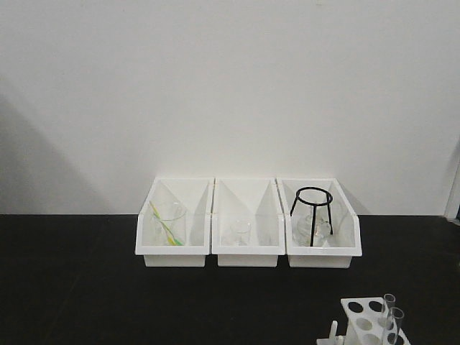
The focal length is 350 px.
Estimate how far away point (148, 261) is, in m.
0.770
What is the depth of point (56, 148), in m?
0.895
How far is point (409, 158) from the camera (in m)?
0.900
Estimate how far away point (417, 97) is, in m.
0.834
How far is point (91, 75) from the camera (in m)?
0.823
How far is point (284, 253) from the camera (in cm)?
73.6
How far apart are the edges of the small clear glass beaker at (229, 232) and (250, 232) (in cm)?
5.4
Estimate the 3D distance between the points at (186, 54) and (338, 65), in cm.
34.8
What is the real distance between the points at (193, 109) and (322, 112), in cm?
30.8
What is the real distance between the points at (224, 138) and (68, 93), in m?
0.386
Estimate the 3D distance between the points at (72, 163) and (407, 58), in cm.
85.1
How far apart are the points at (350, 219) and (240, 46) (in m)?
0.453
